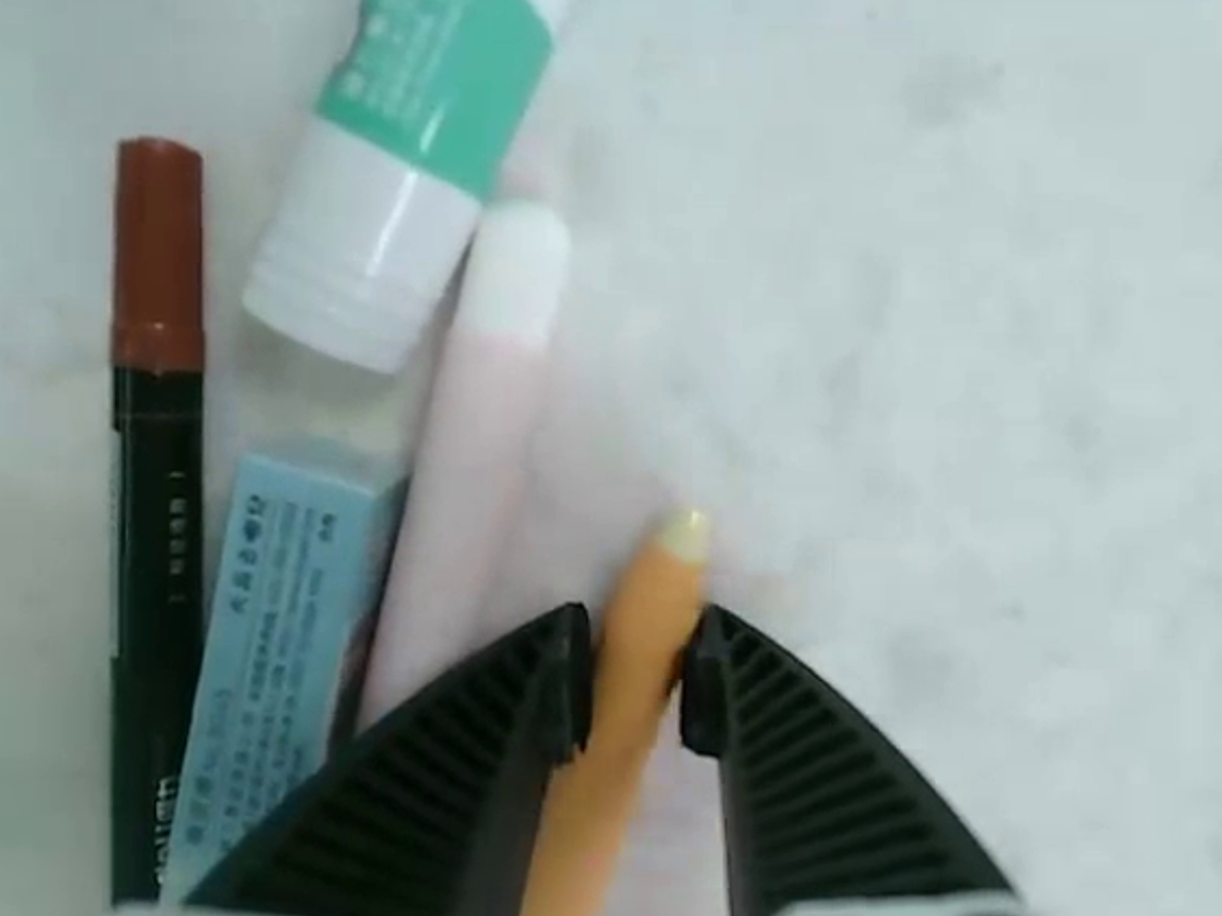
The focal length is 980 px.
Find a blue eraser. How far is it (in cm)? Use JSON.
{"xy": [278, 634], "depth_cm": 13.0}
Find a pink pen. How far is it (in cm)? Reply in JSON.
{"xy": [472, 463], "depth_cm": 13.3}
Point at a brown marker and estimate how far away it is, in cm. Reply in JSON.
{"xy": [153, 487], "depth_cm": 13.4}
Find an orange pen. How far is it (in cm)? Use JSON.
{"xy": [663, 584], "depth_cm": 13.5}
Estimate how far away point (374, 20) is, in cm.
11.6
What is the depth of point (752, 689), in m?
0.117
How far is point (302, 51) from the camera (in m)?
0.130
